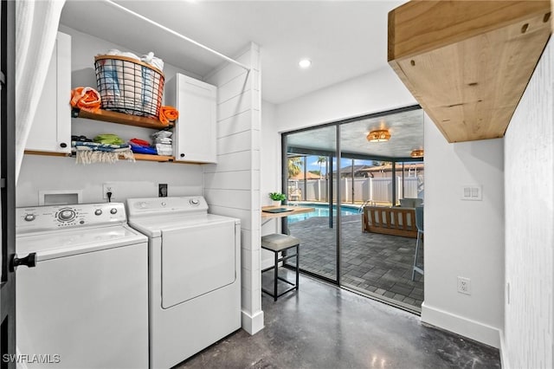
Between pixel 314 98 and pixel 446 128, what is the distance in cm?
190

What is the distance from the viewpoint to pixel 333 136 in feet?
10.4

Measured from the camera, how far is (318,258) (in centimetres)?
373

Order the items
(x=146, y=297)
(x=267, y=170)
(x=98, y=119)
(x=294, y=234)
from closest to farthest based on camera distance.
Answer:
(x=146, y=297), (x=98, y=119), (x=267, y=170), (x=294, y=234)

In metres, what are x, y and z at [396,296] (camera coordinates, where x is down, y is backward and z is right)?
(1.26, -2.61, 1.35)

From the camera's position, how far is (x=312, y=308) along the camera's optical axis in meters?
2.40

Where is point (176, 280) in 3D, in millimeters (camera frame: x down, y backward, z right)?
(681, -1649, -718)

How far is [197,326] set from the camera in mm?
1771

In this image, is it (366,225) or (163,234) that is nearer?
(163,234)

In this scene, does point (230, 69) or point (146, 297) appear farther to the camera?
point (230, 69)

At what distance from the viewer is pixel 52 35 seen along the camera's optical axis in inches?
31.8

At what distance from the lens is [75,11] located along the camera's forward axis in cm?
169

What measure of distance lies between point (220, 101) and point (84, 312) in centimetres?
198

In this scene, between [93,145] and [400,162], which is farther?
[400,162]

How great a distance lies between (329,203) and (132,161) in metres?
2.48

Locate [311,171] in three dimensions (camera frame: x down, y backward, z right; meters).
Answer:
(-0.22, -3.82, 0.56)

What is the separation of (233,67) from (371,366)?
2745mm

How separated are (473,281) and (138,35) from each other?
137 inches

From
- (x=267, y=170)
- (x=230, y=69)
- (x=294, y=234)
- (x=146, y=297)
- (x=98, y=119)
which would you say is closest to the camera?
(x=146, y=297)

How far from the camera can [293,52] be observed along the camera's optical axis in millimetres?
2217

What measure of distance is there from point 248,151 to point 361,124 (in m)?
1.95

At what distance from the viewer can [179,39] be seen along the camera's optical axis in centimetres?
202

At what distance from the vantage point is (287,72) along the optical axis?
2.60 meters
